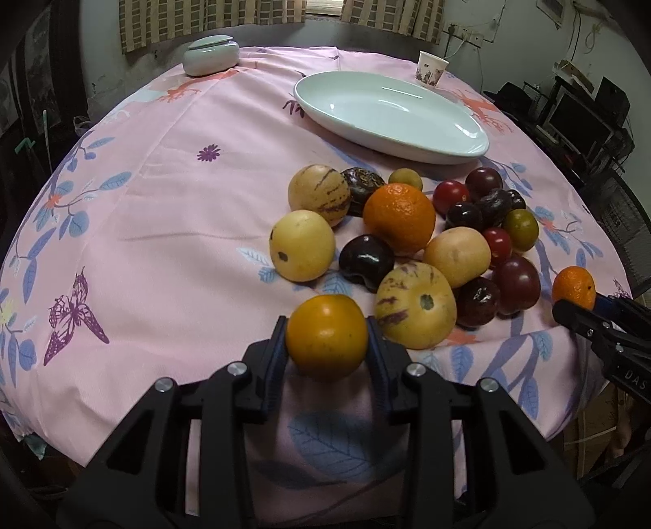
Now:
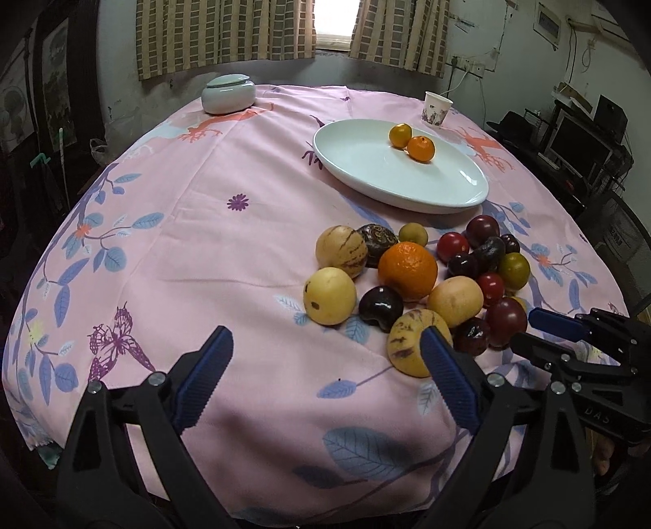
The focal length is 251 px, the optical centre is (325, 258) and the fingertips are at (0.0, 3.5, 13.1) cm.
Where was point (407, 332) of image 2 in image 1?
[399, 290]
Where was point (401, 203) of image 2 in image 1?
[392, 148]
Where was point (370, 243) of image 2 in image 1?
[353, 187]
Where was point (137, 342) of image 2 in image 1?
[91, 311]
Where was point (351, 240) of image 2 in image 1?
[329, 179]
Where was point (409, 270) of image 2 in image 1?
[401, 214]
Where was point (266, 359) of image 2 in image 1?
[225, 328]
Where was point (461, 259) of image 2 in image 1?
[463, 209]
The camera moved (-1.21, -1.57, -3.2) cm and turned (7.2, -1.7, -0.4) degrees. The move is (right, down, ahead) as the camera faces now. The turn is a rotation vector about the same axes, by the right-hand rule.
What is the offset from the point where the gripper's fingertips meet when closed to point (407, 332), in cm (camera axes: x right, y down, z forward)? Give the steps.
In image 1: (399, 290)
Lens distortion: small
Corrected for the turn = (399, 290) rotated by (-7.2, 1.7, 0.4) degrees = (409, 324)
Disparity in y = 324 - 332 = -8 px, too small to triangulate
Estimated depth ~ 14.4 cm
Right of the camera ~ 5.0 cm
Down from the camera ~ 4.6 cm
Offset = (right, down, depth) - fingertips = (5.0, 4.6, 14.4) - (0.0, 3.5, 13.1) = (5.0, 1.1, 1.3) cm
Between the fingers? no
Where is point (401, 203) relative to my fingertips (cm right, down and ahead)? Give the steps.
In image 1: (392, 148)
Lens distortion: too large to triangulate
Estimated depth ~ 24.2 cm
Right of the camera ~ 7.7 cm
Down from the camera ~ -5.6 cm
Offset = (right, down, depth) - fingertips = (7.7, -5.6, 24.2) - (0.0, 3.5, 13.1) = (7.7, -9.1, 11.1) cm
Between the fingers? no
